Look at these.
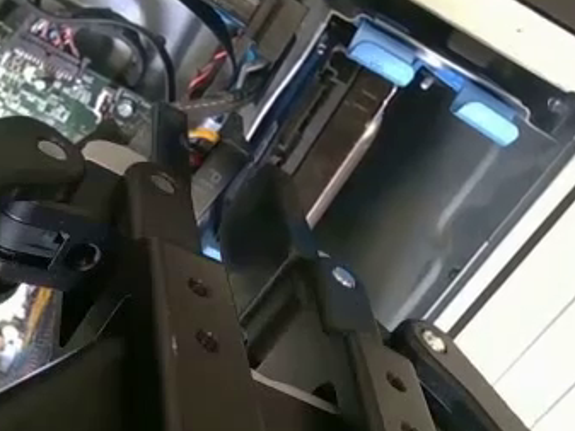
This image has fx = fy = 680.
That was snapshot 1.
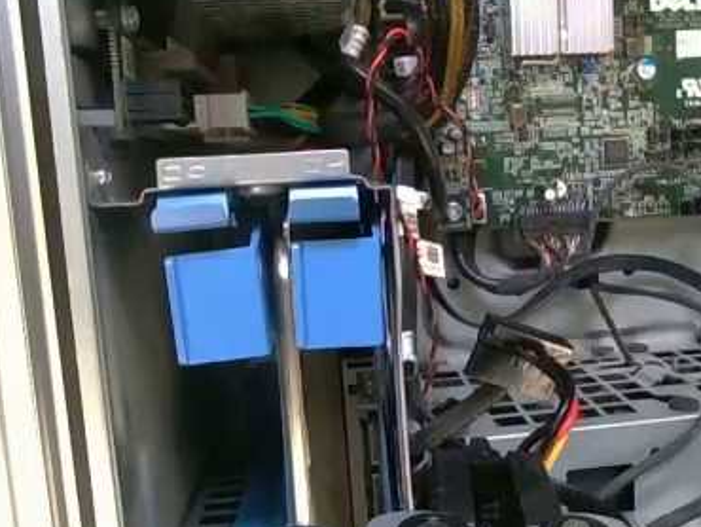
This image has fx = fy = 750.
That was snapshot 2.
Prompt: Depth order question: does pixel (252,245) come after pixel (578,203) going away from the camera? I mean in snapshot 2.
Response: no

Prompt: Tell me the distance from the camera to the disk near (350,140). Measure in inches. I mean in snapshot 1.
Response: About 7.3 inches.

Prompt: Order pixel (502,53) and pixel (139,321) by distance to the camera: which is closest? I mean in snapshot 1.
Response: Pixel (139,321) is the nearer one.

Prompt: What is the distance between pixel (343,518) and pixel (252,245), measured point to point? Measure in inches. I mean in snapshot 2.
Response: That's roughly 2.9 inches.

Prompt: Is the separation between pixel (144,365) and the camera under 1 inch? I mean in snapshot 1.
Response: no

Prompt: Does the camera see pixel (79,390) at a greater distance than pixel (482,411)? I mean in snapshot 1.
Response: no

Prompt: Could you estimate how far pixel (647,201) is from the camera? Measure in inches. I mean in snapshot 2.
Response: I'd estimate 12.4 inches.

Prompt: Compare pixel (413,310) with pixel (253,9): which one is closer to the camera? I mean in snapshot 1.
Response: The nearer one is pixel (253,9).

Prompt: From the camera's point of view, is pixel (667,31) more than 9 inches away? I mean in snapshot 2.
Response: yes

